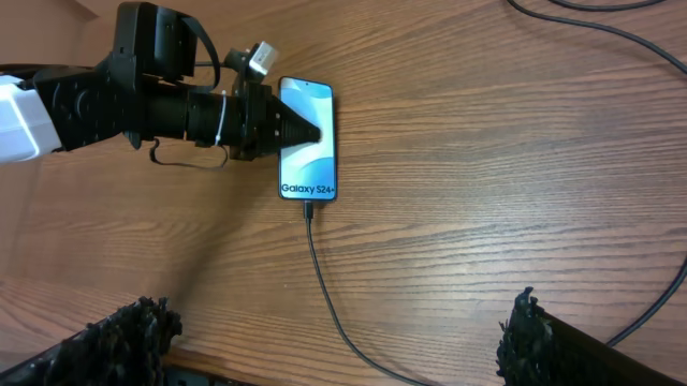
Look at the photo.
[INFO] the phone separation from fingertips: 14.0 in
